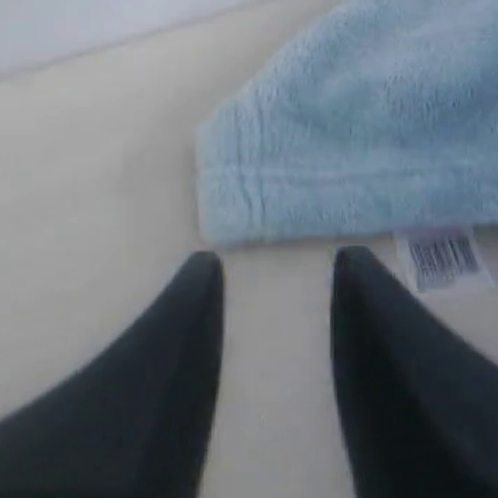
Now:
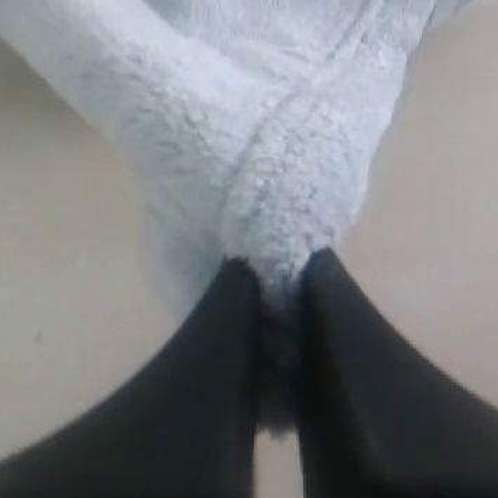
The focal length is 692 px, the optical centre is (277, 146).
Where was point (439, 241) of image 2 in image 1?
out of view
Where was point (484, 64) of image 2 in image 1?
out of view
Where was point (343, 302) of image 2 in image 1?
on the gripper
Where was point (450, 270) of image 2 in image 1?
out of view
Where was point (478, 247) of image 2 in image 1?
out of view
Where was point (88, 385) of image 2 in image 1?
out of view
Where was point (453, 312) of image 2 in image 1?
out of view
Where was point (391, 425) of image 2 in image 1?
on the gripper
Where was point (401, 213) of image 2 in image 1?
out of view
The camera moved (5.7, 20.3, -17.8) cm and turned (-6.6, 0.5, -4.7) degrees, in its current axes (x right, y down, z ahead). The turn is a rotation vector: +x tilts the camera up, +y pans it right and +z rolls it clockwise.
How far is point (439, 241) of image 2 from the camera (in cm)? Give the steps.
Same point in image 1: out of view, so can't triangulate
Depth by eye ~ 32.1 cm
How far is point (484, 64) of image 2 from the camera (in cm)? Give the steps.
Same point in image 1: out of view, so can't triangulate
Depth by eye ~ 36.9 cm
